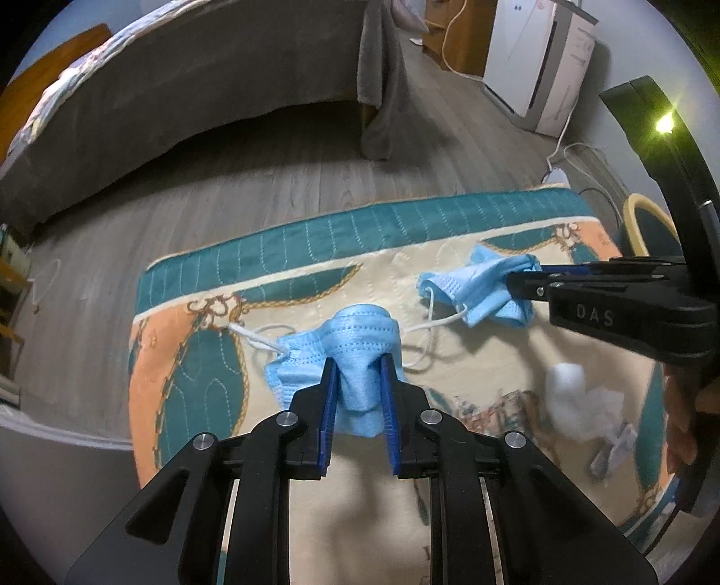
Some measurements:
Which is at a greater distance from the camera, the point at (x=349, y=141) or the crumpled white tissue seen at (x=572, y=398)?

point at (x=349, y=141)

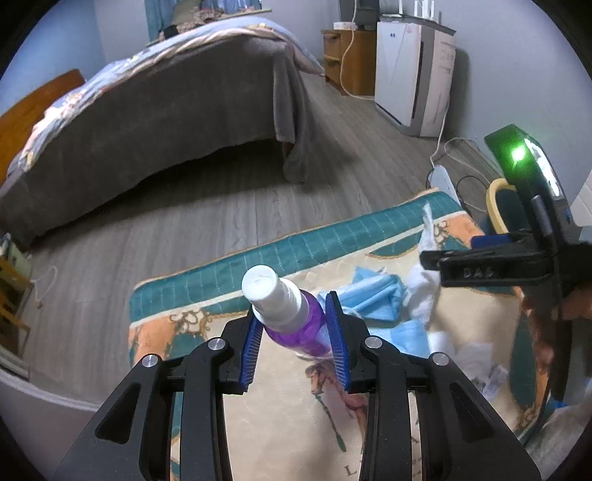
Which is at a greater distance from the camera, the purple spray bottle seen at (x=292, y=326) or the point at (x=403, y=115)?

point at (x=403, y=115)

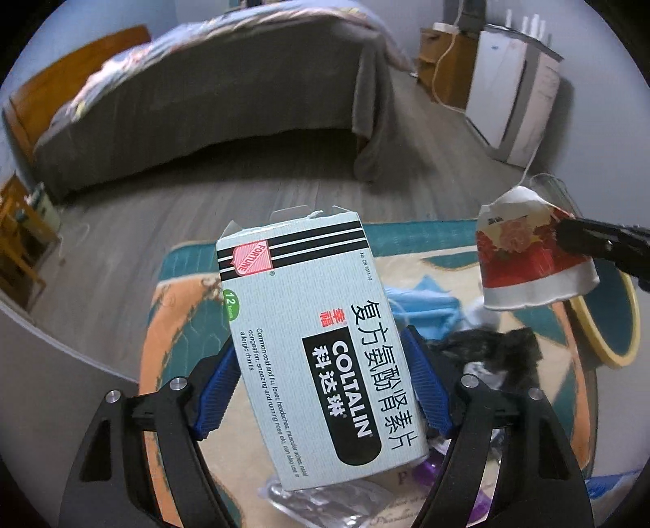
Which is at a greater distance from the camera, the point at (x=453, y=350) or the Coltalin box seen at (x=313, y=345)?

point at (x=453, y=350)

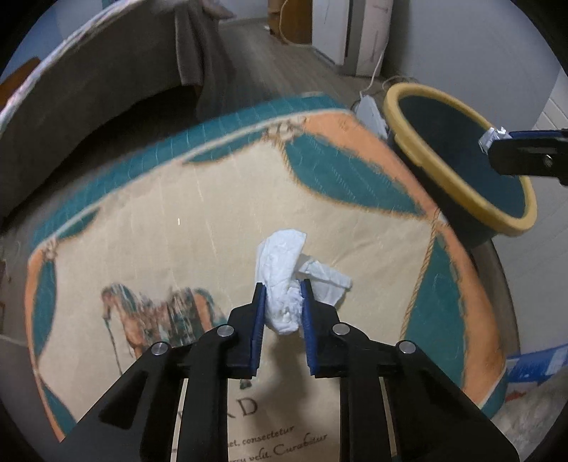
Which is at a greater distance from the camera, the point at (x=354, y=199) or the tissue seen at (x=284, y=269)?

point at (x=354, y=199)

